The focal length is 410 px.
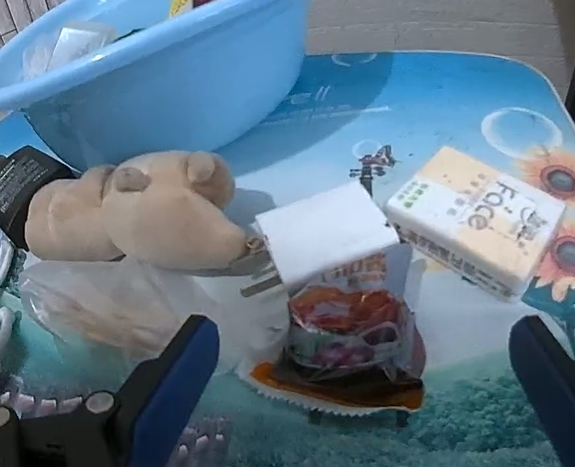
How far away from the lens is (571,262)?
0.14 m

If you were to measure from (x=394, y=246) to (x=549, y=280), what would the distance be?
7.1 cm

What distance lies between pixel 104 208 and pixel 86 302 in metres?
0.04

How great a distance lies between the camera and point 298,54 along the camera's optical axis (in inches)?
8.80

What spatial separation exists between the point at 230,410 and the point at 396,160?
144mm

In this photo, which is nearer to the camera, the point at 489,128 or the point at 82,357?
the point at 82,357

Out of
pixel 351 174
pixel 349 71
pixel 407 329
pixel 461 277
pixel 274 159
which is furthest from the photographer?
pixel 349 71

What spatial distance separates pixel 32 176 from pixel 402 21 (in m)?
0.68

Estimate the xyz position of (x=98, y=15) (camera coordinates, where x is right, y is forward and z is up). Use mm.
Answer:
(-177, 290, 184)

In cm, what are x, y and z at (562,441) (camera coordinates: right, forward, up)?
(5.3, 6.0, -4.5)

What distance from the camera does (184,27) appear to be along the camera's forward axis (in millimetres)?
133

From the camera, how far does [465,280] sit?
0.15 meters

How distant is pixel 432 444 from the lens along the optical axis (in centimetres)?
11.2

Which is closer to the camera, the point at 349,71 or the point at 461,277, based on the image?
the point at 461,277

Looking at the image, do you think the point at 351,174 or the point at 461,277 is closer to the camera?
the point at 461,277

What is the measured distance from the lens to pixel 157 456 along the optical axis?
0.07m

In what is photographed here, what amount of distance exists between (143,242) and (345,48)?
70.2cm

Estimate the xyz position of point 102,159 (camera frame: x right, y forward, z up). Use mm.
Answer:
(-102, 201, 38)

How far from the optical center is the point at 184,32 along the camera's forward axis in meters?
0.13

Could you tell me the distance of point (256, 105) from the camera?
0.701ft

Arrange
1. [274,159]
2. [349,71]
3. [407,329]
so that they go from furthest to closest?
[349,71]
[274,159]
[407,329]

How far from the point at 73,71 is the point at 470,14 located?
72.5 centimetres

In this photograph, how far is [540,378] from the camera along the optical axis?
7.5 centimetres
